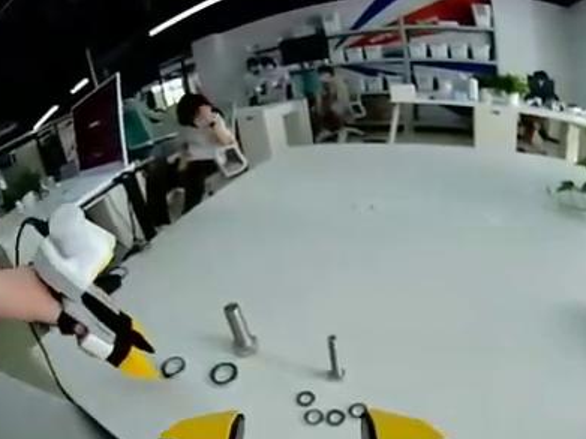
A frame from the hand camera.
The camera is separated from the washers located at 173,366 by 345 mm.
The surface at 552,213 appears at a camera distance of 522 mm.
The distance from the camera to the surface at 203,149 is 2518 mm.
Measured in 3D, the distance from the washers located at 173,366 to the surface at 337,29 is 5749 mm.
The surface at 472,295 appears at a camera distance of 365 mm.
